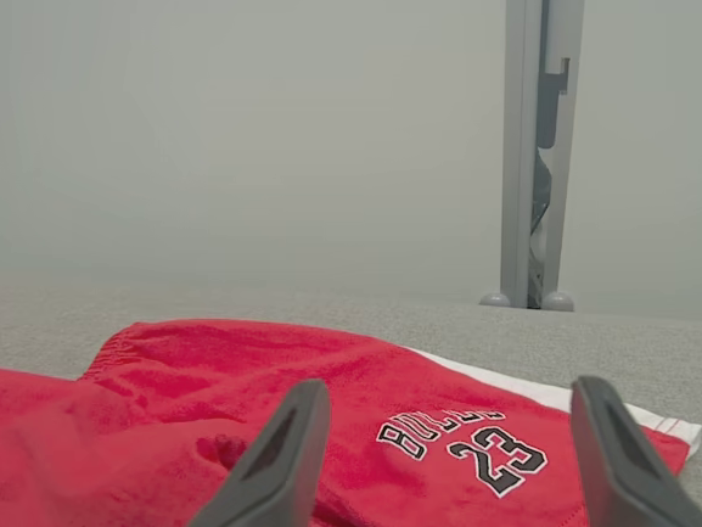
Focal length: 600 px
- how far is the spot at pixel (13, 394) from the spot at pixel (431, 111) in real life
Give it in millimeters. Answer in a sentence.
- The actual distance between the spot at pixel (431, 111) and the spot at pixel (13, 394) is close to 502 mm.
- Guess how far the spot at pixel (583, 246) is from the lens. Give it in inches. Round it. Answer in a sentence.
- From where the picture was taken, the spot at pixel (583, 246) is about 27 in away.
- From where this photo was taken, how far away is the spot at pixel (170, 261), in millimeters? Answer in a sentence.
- Relative to the camera, the spot at pixel (170, 261) sits at a depth of 823 mm.
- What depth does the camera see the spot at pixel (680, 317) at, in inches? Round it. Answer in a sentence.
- The camera is separated from the spot at pixel (680, 317) by 26 in.
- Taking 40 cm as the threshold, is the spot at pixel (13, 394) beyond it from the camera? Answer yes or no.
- No.
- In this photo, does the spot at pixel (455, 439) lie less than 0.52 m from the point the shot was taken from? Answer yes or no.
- Yes.
